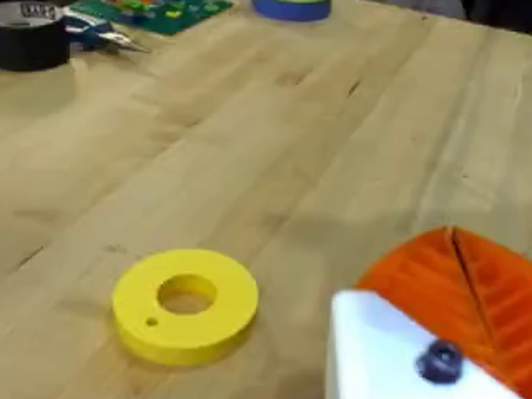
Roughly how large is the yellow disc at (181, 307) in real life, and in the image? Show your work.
Physical size ≈ 8.5 cm
Edges: (113, 307), (256, 307)
Size in the image = 256 − 113 = 143 px
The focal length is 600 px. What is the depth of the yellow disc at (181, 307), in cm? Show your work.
Depth = focal length × physical size ÷ size in the image = 600 × 8.5 ÷ 143 = 35.7 cm
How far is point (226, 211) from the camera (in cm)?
47.6
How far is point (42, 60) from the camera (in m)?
0.65
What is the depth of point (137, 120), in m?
0.58
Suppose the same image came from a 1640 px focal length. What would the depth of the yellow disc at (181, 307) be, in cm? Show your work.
Depth = focal length × physical size ÷ size in the image = 1640 × 8.5 ÷ 143 = 97.5 cm
